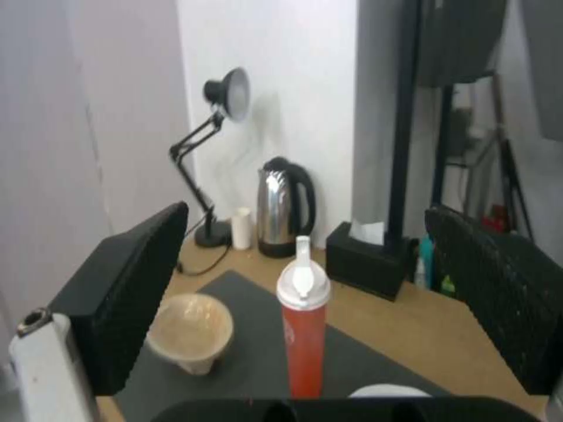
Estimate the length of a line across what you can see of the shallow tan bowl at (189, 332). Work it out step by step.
Actual size ≈ 15.1 cm
Opposite edges: (173, 362), (210, 296)
Size in the image = √((210 − 173)² + (362 − 296)²) = 76 px
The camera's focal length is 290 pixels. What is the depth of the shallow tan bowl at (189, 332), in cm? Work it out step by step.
Depth = focal length × actual size / size in the image = 290 × 15.1 / 76 = 57.6 cm
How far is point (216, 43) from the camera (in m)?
1.105
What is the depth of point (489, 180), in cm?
240.1
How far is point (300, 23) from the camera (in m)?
0.848
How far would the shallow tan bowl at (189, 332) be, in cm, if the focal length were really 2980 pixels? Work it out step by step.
Depth = focal length × actual size / size in the image = 2980 × 15.1 / 76 = 592.1 cm
